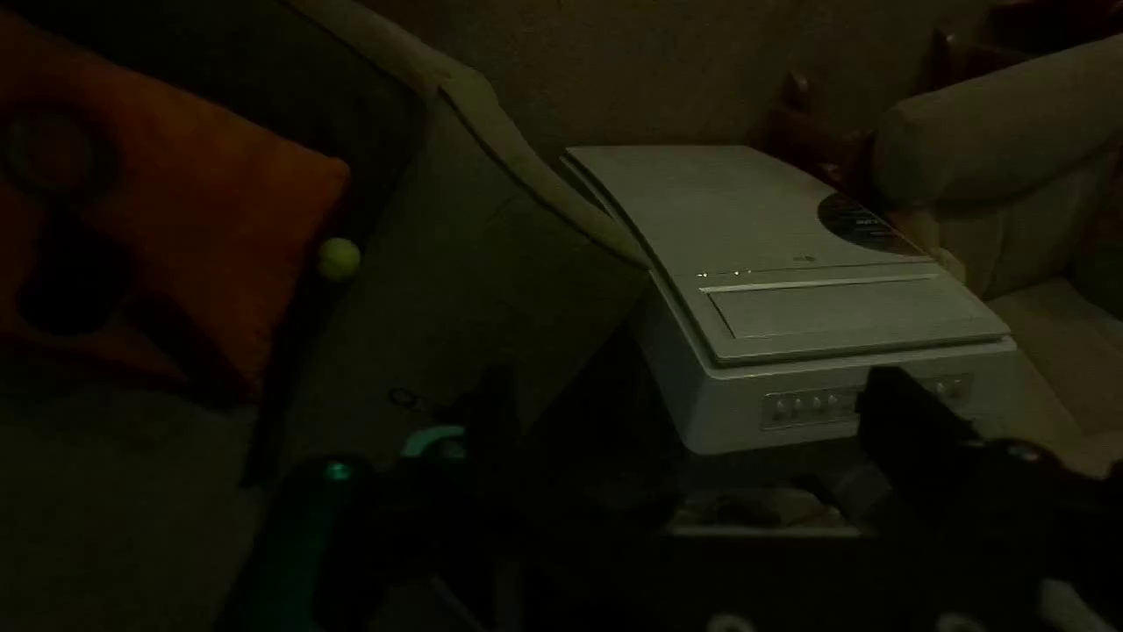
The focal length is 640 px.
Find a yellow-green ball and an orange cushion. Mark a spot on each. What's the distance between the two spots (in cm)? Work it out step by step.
Yellow-green ball: pixel (340, 257), depth ~ 89.9 cm
Orange cushion: pixel (216, 204), depth ~ 75.6 cm
Difference across the image ~ 10.7 cm
Depth difference = 89.9 - 75.6 = 14.3 cm
Distance = sqrt(difference across the image**2 + depth difference**2) = sqrt(10.7**2 + 14.3**2) = 17.9 cm
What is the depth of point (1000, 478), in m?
0.11
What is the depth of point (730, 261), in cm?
90.8
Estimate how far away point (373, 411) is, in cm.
83.7
